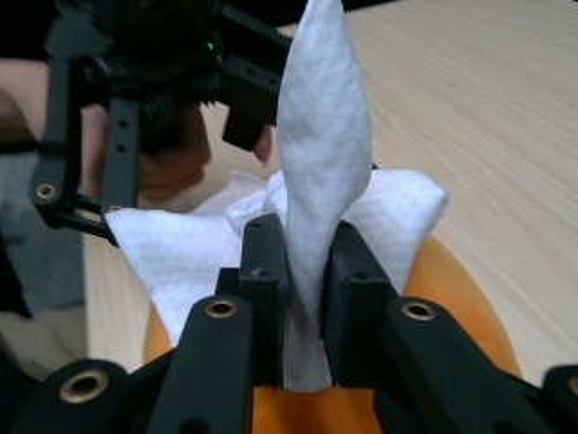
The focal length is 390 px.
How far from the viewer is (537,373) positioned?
0.620 ft

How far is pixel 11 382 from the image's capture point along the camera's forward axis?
0.228 m

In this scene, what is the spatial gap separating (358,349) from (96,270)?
0.707 feet

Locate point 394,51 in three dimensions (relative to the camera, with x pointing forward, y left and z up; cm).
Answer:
(43.9, -11.5, 18.1)

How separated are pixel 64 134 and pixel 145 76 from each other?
0.037 m

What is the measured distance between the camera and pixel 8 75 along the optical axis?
0.732 feet

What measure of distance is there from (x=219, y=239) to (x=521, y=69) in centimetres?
40.8

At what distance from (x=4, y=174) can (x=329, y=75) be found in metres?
1.804

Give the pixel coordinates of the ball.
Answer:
(454, 299)

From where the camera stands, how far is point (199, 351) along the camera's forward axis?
53mm

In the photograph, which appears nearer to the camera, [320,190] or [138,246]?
[320,190]

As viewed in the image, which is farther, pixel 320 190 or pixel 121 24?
pixel 121 24

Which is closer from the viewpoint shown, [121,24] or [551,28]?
[121,24]

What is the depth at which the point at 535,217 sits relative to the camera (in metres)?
0.258

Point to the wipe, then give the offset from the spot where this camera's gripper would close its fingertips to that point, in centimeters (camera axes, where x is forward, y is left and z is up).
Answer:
[318, 181], offset (-3.9, -0.6, 1.3)

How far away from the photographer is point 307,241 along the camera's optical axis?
7.7 centimetres

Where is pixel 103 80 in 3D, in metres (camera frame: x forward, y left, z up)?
(0.146, 0.071, 0.053)

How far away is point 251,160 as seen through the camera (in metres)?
0.317

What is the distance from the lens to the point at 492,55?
0.421 metres
